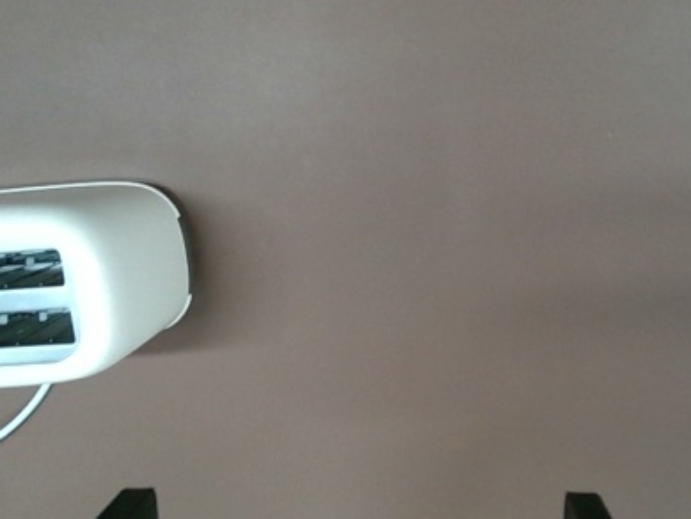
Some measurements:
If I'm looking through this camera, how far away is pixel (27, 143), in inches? 25.1 in.
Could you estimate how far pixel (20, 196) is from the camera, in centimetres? 60.5 cm.
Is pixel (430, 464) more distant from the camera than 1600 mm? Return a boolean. False
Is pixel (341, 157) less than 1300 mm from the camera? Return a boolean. True
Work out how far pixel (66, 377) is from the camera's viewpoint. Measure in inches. 20.0 in.
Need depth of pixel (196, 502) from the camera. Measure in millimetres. 686 mm.
